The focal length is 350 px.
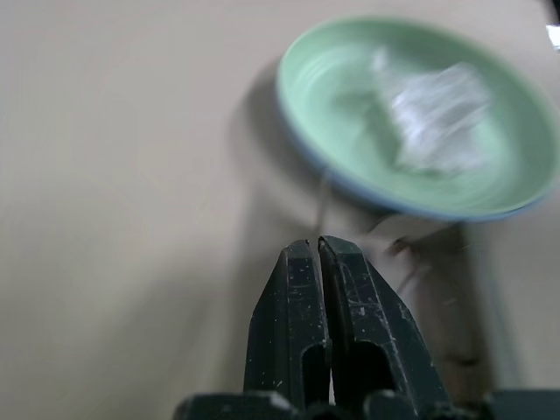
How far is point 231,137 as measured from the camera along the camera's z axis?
0.677 ft

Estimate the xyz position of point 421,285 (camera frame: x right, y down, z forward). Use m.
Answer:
(0.065, 0.034, 0.158)

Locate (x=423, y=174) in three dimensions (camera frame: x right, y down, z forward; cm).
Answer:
(8.3, -2.2, 20.0)

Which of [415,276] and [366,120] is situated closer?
[415,276]

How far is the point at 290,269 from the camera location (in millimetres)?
77

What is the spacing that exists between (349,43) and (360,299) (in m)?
0.231

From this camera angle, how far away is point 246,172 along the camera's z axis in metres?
0.194

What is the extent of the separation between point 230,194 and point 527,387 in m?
0.158

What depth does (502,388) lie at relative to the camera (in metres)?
0.131

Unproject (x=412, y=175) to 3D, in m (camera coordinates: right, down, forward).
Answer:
(0.076, -0.021, 0.199)

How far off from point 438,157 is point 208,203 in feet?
0.447

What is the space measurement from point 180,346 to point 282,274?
0.086 metres

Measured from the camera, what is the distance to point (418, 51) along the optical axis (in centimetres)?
25.6

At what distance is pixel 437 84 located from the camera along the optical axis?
8.86 inches

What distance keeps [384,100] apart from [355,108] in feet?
0.061

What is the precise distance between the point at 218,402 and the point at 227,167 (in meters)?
0.156

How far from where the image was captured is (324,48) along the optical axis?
0.240 meters

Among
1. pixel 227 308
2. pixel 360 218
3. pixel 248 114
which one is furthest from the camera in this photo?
pixel 248 114

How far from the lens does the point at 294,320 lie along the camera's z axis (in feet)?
0.210

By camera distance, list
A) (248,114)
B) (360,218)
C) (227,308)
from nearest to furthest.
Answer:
(227,308) < (360,218) < (248,114)

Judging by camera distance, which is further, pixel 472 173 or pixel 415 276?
pixel 472 173

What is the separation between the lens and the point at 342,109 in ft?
0.733
